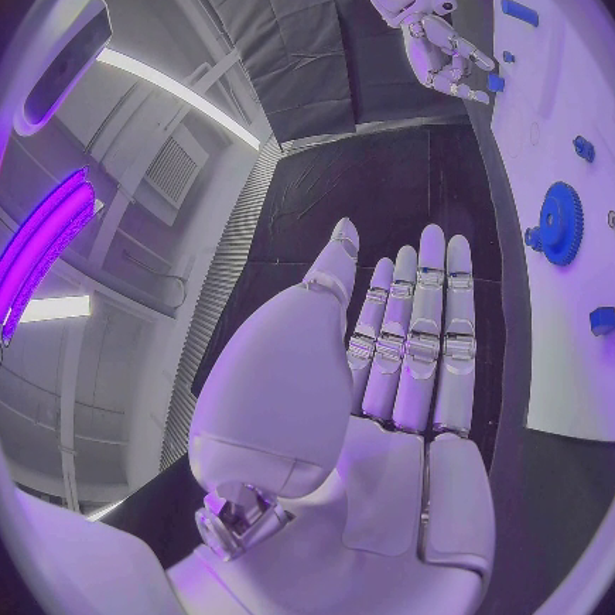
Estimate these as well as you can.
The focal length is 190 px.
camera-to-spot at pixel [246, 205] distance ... 4.8 ft.
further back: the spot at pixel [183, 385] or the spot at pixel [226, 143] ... The spot at pixel [226, 143].
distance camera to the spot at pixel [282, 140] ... 4.1 ft.
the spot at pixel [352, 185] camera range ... 3.1 ft.
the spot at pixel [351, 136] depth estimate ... 3.5 ft.
